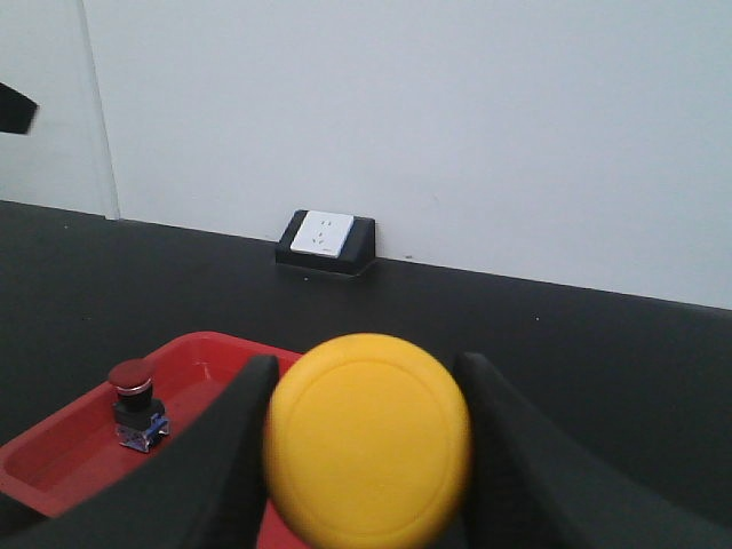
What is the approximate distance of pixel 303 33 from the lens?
2.912 ft

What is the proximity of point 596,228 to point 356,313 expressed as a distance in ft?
1.202

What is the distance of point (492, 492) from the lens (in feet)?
0.297

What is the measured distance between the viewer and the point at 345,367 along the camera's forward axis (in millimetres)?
103

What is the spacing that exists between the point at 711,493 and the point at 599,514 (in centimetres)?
51.0

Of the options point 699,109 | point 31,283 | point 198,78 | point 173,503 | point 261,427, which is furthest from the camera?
point 198,78

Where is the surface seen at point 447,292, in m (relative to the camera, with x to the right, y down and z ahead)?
(0.125, 0.054, 0.834)

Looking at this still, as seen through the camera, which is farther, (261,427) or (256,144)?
(256,144)

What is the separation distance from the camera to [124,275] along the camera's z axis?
2.985 feet

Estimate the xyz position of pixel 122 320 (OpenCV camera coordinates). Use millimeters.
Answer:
(-322, 87, 765)

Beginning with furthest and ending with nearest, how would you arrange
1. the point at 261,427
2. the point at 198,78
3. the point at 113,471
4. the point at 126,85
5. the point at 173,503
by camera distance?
the point at 126,85 → the point at 198,78 → the point at 113,471 → the point at 261,427 → the point at 173,503

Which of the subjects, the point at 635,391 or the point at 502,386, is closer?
the point at 502,386

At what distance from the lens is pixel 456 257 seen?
91.8 cm

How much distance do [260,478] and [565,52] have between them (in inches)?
30.51

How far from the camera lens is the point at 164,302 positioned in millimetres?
815

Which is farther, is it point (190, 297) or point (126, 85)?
point (126, 85)

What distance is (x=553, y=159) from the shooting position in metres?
0.804

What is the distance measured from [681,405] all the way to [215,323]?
1.811 feet

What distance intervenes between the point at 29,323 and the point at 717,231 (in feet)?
3.025

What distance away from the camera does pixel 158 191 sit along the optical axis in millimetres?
1130

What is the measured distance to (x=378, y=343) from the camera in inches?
4.26

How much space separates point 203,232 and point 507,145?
59.9 centimetres

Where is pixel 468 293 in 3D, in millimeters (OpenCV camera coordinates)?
(155, 55, 833)
